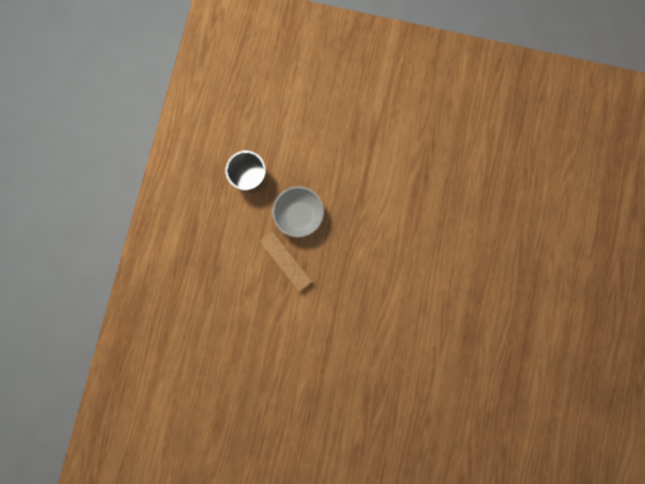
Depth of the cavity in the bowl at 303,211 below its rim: 0.03 meters
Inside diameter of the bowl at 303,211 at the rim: 0.08 meters
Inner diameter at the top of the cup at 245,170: 0.06 meters
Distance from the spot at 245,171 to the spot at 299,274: 0.20 meters
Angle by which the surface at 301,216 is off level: 0 deg
